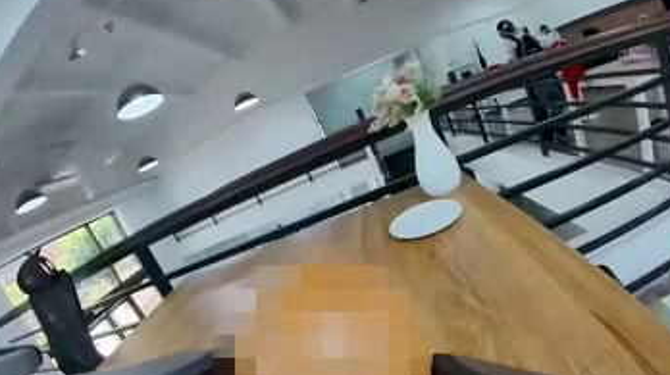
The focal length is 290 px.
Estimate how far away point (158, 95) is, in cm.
272.6
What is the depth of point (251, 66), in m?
6.148
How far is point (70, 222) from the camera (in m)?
4.675
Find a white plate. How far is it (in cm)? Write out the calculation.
Pixel: (424, 220)
Endpoints: (389, 231), (460, 207)
Apparent span = sqrt((460 - 389)^2 + (231 - 207)^2) = 75 px
Actual span ≈ 15.4 cm
Distance = focal length * actual span / apparent span = 290 * 15.4 / 75 = 59.5 cm
